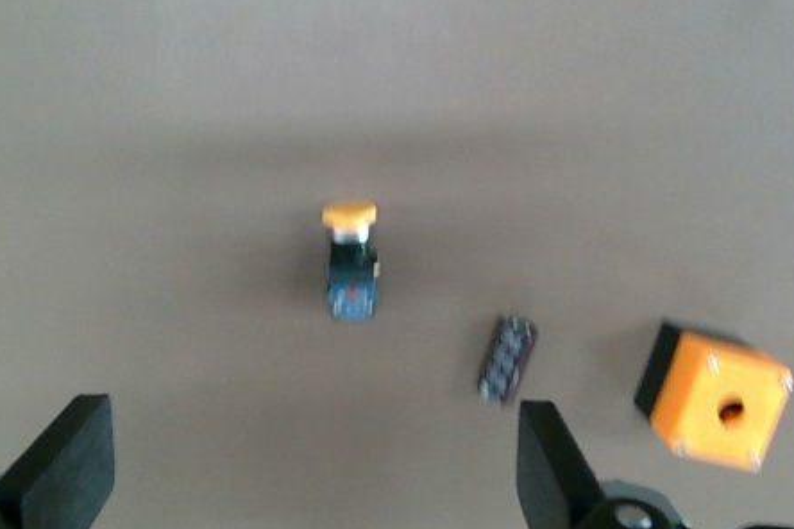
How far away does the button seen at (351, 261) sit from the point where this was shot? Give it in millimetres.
497 mm.
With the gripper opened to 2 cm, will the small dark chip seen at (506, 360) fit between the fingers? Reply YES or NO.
NO.
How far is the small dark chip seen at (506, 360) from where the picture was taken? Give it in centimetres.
51.9 cm.
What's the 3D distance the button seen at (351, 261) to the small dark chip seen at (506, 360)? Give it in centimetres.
14.1 cm.
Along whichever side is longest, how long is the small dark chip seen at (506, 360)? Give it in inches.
2.7 in.
